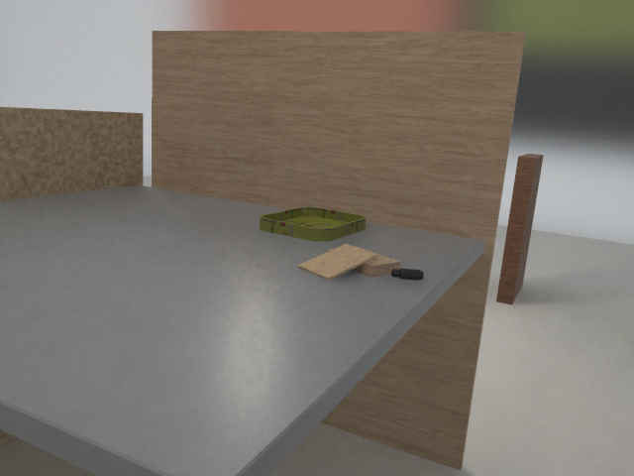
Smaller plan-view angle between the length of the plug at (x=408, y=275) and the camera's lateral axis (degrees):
3
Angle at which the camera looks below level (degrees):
13
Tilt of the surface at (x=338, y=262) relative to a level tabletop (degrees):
14
